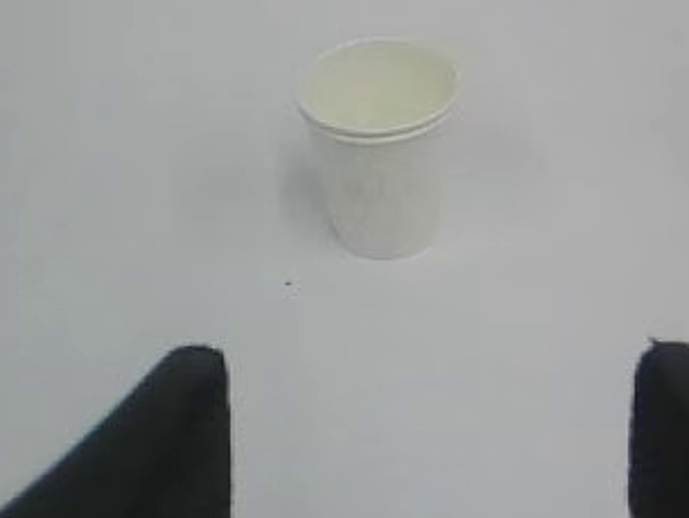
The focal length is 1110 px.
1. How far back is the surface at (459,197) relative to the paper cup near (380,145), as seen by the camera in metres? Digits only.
0.091
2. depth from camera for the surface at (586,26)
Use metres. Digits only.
0.671
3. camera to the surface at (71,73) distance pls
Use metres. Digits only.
0.670
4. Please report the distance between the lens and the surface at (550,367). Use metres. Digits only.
0.489
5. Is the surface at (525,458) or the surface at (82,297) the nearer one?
surface at (525,458)
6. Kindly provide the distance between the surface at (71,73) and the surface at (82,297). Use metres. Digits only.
0.189
